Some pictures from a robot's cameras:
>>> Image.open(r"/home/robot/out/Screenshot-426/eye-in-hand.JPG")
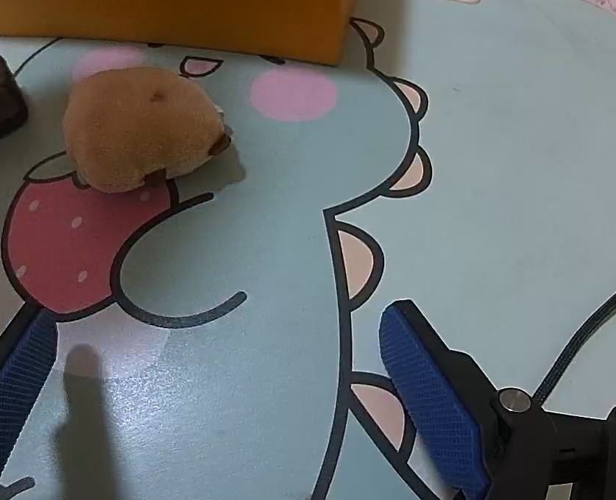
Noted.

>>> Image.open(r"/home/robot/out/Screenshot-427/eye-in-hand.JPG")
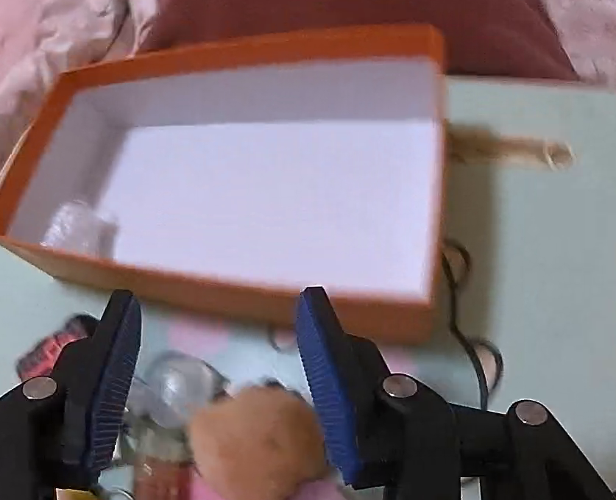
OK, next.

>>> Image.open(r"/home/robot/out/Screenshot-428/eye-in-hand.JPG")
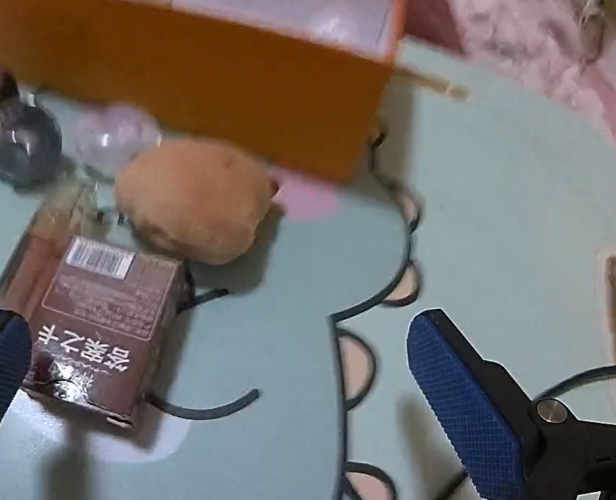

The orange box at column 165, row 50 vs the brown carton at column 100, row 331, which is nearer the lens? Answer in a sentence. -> In the depth comparison of the orange box at column 165, row 50 and the brown carton at column 100, row 331, the closer one is the brown carton.
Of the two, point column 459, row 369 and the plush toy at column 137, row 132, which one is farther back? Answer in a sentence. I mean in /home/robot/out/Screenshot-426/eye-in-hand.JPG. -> Of point column 459, row 369 and the plush toy at column 137, row 132, the camera is farther from the plush toy at column 137, row 132.
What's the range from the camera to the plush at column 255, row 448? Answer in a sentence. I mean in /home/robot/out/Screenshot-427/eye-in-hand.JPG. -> In camera coordinates, the plush at column 255, row 448 has a depth of 167 mm.
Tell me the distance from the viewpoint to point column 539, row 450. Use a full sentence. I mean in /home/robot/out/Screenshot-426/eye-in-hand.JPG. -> The distance from the camera to point column 539, row 450 comes out to 67 mm.
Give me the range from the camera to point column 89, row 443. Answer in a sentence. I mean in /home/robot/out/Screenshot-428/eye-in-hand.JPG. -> The distance between the lens and point column 89, row 443 is 121 mm.
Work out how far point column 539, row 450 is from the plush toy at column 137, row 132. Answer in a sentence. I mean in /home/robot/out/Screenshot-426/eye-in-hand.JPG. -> In the real scene, point column 539, row 450 and the plush toy at column 137, row 132 are separated by 133 mm, point to point.
